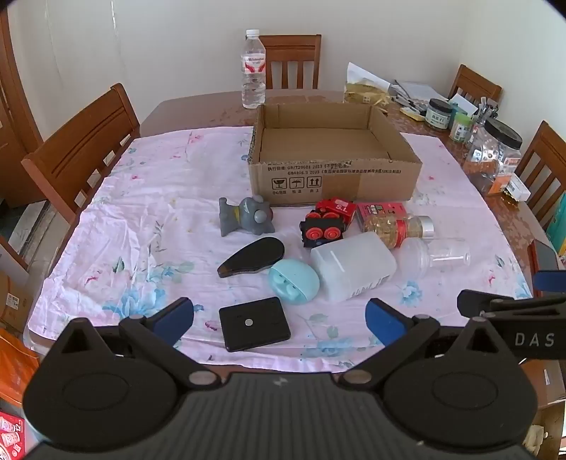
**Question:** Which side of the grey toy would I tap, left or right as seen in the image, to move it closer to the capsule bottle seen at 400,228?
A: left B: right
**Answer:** A

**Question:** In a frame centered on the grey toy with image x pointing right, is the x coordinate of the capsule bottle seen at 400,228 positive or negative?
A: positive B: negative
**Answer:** A

